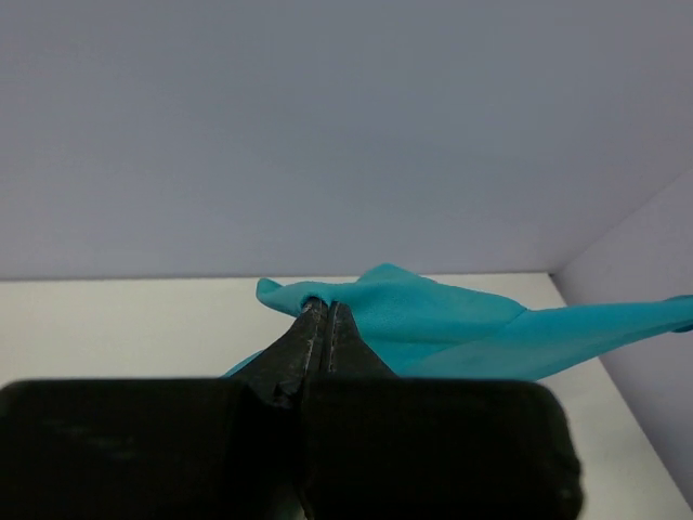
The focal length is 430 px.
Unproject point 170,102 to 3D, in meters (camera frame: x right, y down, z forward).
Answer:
(-0.163, -0.149, 0.390)

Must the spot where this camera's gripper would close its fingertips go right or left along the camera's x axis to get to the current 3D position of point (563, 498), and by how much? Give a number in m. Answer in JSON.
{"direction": "right", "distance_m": 0.021}

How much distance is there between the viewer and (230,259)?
602 mm

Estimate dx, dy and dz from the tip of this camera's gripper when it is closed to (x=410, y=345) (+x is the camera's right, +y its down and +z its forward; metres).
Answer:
(0.034, 0.018, 0.033)

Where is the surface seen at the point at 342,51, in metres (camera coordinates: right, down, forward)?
(-0.004, -0.198, 0.395)

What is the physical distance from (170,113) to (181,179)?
8.3cm

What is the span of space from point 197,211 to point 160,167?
3.08 inches

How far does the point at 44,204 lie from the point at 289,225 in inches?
10.86

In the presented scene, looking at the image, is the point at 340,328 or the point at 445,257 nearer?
the point at 340,328

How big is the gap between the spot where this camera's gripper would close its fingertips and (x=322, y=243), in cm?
48.2

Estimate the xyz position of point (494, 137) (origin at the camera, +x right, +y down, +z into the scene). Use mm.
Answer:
(189, -163, 543)

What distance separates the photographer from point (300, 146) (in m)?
0.474

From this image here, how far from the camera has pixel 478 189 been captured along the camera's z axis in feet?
2.040

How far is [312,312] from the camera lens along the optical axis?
0.130 meters

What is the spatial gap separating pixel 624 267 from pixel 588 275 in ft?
0.247

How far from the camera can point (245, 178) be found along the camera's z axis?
0.489 meters

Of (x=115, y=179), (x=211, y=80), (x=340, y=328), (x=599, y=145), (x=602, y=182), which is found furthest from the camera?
(x=602, y=182)

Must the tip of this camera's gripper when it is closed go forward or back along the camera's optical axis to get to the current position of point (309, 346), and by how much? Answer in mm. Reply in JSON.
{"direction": "back", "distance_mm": 49}

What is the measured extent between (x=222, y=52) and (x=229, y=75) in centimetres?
2.2

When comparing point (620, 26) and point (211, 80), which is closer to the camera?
point (211, 80)

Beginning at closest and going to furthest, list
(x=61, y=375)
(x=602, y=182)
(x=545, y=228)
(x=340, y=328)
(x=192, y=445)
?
(x=192, y=445) < (x=340, y=328) < (x=61, y=375) < (x=602, y=182) < (x=545, y=228)

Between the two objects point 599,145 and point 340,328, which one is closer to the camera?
point 340,328

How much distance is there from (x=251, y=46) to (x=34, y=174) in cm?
25.0

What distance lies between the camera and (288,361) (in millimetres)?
91

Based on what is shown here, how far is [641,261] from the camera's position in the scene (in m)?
0.804

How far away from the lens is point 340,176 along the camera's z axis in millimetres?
526

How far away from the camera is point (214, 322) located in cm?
59.0
